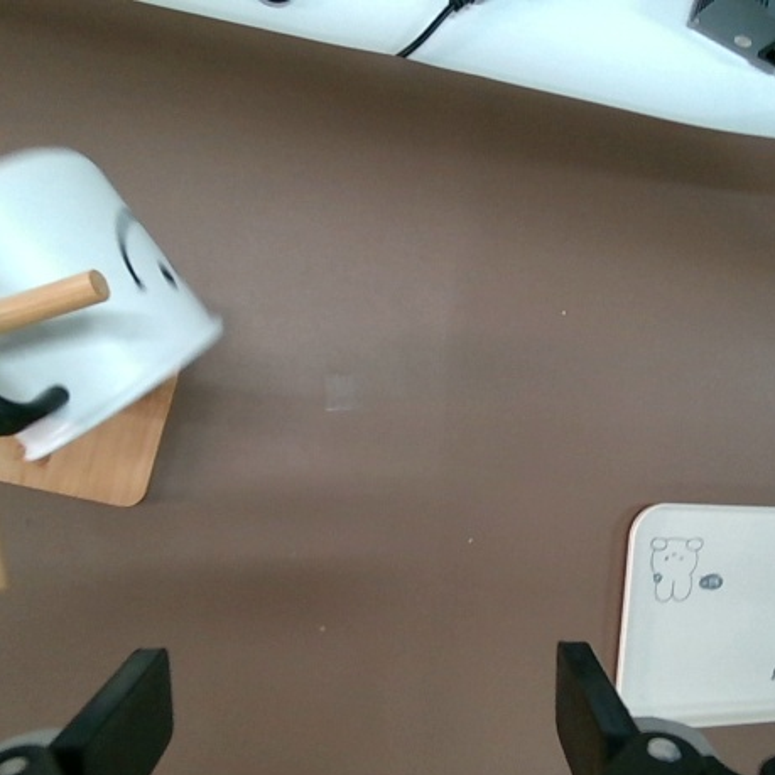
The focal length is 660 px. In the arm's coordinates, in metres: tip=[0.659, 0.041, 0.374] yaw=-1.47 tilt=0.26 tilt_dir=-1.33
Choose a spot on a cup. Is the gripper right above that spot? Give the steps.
Cup: at (34, 218)
Going straight down, the gripper lands at: (277, 467)
Gap right in the picture ≈ -0.092 m
Gap up in the picture ≈ 0.125 m
Picture right, in the arm's axes = (cos(yaw), sin(yaw)) = (cos(-1.47), sin(-1.47)) = (0.101, -0.995)
Picture up, in the arm's axes = (-sin(yaw), cos(yaw)) = (0.995, 0.101)
Move = gap right × picture right + gap up × picture up = -0.092 × (0.101, -0.995) + 0.125 × (0.995, 0.101) = (0.115, 0.104) m
Target = tip + move = (0.659, 0.041) + (0.115, 0.104) = (0.774, 0.145) m
Distance to move = √(0.115² + 0.104²) = 0.155 m
Lined up (within 0.02 m)? 0.155 ≥ 0.02, so no
